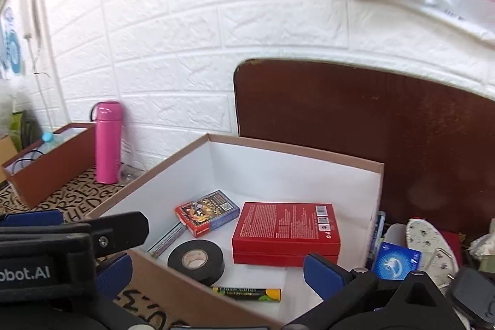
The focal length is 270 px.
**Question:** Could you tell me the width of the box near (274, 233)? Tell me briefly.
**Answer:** I'd say 136 mm.

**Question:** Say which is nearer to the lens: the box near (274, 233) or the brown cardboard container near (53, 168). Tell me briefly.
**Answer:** The box is in front.

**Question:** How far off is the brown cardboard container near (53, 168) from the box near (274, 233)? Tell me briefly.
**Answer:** Roughly 574 mm in a straight line.

